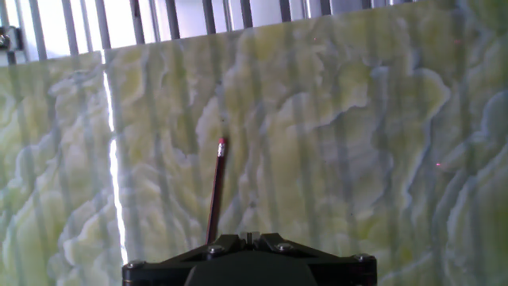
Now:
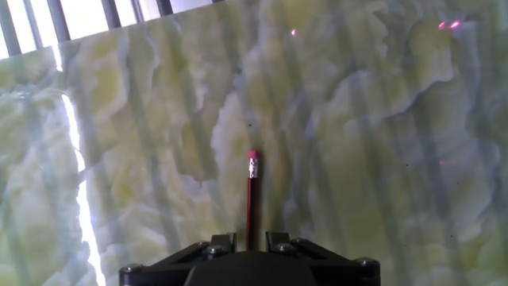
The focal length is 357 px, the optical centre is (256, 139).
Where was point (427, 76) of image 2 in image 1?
[348, 102]
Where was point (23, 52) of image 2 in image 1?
[80, 52]
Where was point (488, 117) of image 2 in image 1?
[387, 136]
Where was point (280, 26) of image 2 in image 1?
[251, 55]
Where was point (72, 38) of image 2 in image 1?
[112, 47]
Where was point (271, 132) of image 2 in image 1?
[237, 127]
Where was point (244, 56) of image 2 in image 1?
[224, 73]
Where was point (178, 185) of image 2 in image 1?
[171, 155]
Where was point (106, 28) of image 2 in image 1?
[135, 43]
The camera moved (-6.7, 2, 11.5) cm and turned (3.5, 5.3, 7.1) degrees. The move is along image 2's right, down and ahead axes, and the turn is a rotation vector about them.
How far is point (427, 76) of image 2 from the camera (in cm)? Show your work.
Match in image 1: (348, 102)
Lens distortion: small
Without the rotation = (348, 102) rotated by (-3.5, -5.3, -7.1) degrees = (309, 116)
Parallax in x = 309 − 427 = -118 px
Pixels from centre = 309 − 256 = 53 px
Depth = (focal length × move right − pixels from centre × move ahead) ÷ parallax = (357 × (-6.7) − 53 × 11.5) ÷ (-118) = (-2391.9 − 609.5) ÷ (-118) = -3001.4 ÷ (-118) = 25.4 cm
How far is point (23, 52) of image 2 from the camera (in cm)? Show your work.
Match in image 1: (80, 52)
Lens distortion: small
Without the rotation = (80, 52) rotated by (-3.5, -5.3, -7.1) degrees = (31, 96)
Parallax in y = 96 − 52 = 44 px
Pixels from centre = 96 − 139 = -43 px
Depth = (focal length × move down − pixels from centre × move ahead) ÷ parallax = (357 × 2 − (-43) × 11.5) ÷ 44 = (714 − (-494.5)) ÷ 44 = 1208.5 ÷ 44 = 27.5 cm
